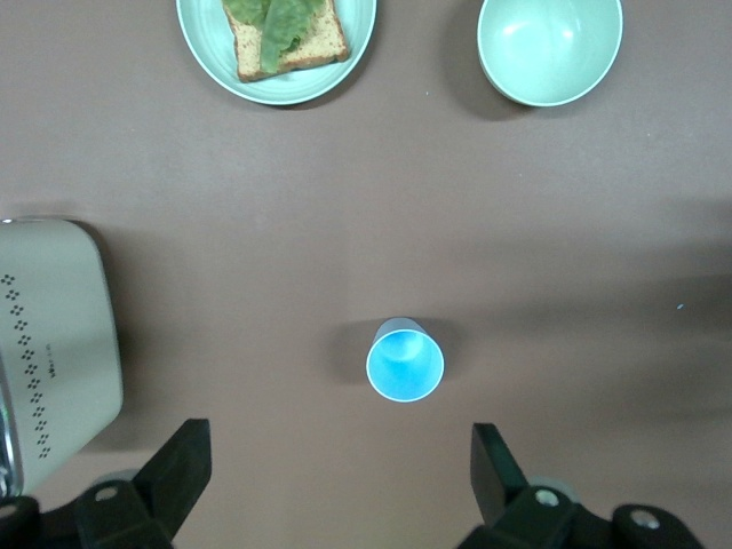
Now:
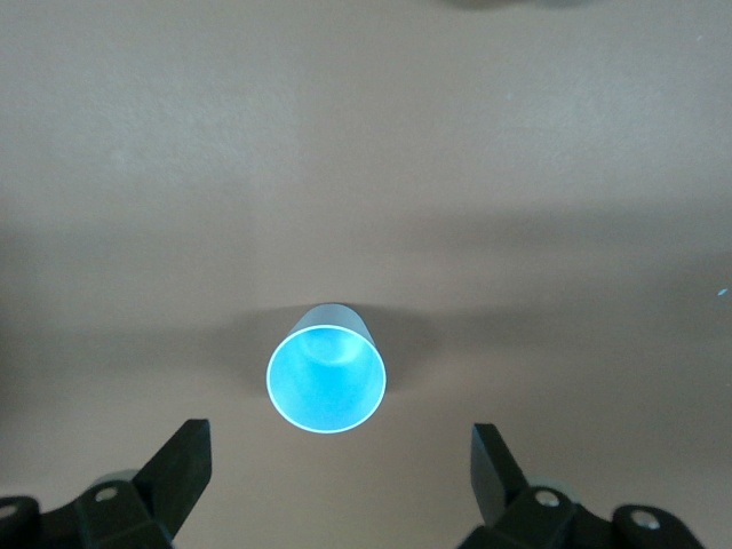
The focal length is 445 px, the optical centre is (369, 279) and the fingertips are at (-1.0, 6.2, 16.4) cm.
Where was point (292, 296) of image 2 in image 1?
[372, 312]
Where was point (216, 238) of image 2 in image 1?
[321, 272]
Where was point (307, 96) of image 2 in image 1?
[385, 178]
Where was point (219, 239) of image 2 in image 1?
[323, 273]
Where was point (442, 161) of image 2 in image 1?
[474, 217]
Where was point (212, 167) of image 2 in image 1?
[320, 225]
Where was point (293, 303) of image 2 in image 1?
[373, 317]
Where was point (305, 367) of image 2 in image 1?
[384, 363]
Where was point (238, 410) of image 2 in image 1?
[333, 396]
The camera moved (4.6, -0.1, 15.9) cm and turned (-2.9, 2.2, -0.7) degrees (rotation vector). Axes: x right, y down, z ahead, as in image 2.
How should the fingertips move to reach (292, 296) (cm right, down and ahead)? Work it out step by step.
In image 1: (372, 312)
Lens distortion: small
With the camera's turn undone = (372, 312) rotated by (2.9, -2.2, 0.7) degrees = (355, 289)
Disparity in x = 355 − 292 = 63 px
Pixels from centre = 355 − 369 = -14 px
Depth = (focal length × move right − pixels from centre × move ahead) / disparity = (445 × 4.6 − (-14) × 15.9) / 63 = (2047 − (-222.6)) / 63 = 2269.6 / 63 = 36.0 cm
Right of the camera = (x − centre x) × depth / focal length = (292 − 369) × 36.0 / 445 = -6.2 cm
Down from the camera = (y − centre y) × depth / focal length = (296 − 279) × 36.0 / 445 = 1.4 cm
From the fingertips = (right, down, depth) − fingertips = (-6.2, 1.4, 36.0) − (-1.0, 6.2, 16.4) = (-5.2, -4.8, 19.6) cm
Would closing now pinch that exact spot? no
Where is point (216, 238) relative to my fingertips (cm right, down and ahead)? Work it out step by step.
In image 1: (321, 272)
Lens distortion: small
With the camera's turn undone = (321, 272) rotated by (2.9, -2.2, 0.7) degrees = (304, 249)
Disparity in x = 304 − 216 = 88 px
Pixels from centre = 304 − 369 = -65 px
Depth = (focal length × move right − pixels from centre × move ahead) / disparity = (445 × 4.6 − (-65) × 15.9) / 88 = (2047 − (-1033.5)) / 88 = 3080.5 / 88 = 35.0 cm
Right of the camera = (x − centre x) × depth / focal length = (216 − 369) × 35.0 / 445 = -12.0 cm
Down from the camera = (y − centre y) × depth / focal length = (238 − 279) × 35.0 / 445 = -3.2 cm
From the fingertips = (right, down, depth) − fingertips = (-12.0, -3.2, 35.0) − (-1.0, 6.2, 16.4) = (-11.0, -9.4, 18.6) cm
Would closing now pinch that exact spot? no
